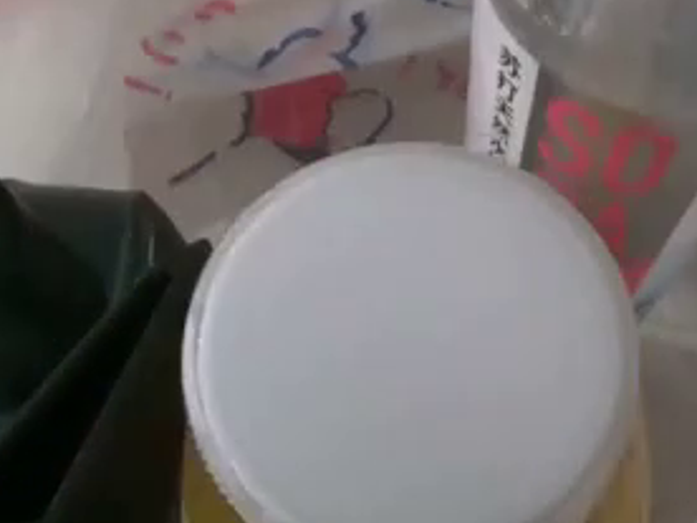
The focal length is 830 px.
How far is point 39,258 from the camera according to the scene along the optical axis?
13.9 centimetres

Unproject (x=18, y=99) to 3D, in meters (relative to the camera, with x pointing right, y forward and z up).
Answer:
(-0.080, 0.221, 0.040)

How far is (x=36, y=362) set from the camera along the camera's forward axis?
14.8cm

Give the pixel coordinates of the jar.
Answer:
(410,372)

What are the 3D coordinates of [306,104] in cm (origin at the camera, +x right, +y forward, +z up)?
(-1.2, 28.4, 5.2)

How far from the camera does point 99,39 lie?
0.768 ft

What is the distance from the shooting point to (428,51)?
27.9 cm

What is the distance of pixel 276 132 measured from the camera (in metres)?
0.285

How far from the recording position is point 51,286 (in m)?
0.143

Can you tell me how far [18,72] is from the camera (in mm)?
220

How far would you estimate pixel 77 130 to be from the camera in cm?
23.3
